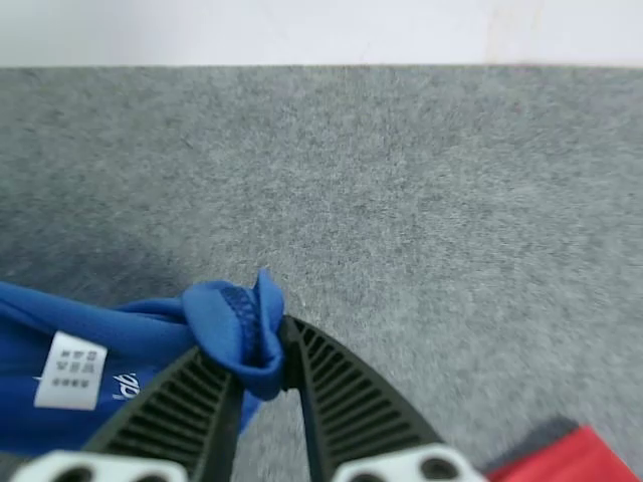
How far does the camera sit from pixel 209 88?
1.483ft

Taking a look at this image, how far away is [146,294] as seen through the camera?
36.4 centimetres

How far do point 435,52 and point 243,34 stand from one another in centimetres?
19.1

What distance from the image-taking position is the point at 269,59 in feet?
1.52

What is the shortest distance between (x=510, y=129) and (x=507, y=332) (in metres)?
0.20

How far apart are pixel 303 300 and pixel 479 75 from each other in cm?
29.1

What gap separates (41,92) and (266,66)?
0.727 ft

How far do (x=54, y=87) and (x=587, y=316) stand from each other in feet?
1.72

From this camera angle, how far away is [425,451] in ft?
0.25

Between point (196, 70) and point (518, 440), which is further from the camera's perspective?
point (196, 70)

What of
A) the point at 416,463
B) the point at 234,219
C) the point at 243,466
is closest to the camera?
the point at 416,463

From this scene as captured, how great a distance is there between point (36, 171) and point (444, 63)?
0.40 meters

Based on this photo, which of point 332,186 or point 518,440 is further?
point 332,186

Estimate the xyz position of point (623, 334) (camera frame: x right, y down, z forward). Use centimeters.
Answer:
(24.0, 7.7, 35.5)

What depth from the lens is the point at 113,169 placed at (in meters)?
0.41

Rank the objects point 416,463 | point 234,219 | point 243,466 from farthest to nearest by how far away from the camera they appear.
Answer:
point 234,219 → point 243,466 → point 416,463

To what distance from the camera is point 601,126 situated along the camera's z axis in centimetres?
43.4

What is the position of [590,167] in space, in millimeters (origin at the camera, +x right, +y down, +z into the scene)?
(250, -62, 416)

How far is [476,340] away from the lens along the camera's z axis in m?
0.35

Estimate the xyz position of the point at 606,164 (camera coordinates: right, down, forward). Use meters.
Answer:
(0.265, -0.065, 0.417)

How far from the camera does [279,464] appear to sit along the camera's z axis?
31.6 cm

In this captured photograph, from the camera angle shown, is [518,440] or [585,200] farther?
[585,200]

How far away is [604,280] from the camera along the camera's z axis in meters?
0.37
